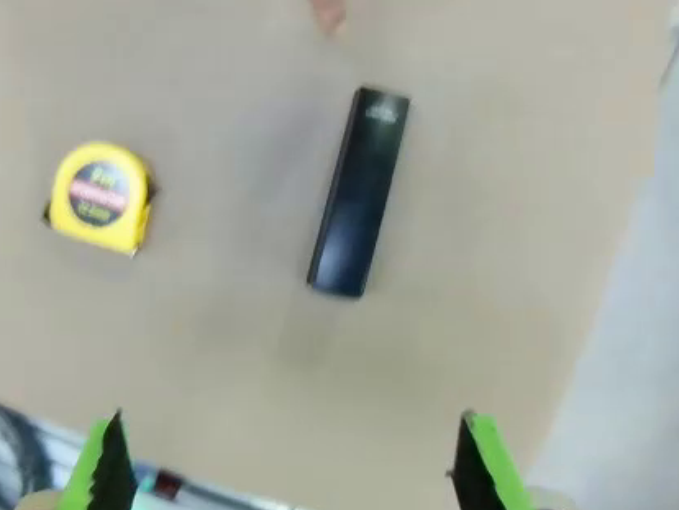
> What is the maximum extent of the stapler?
Best guess, 113 millimeters.
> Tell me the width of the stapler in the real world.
About 30 millimeters.
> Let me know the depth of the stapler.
Maybe 308 millimeters.
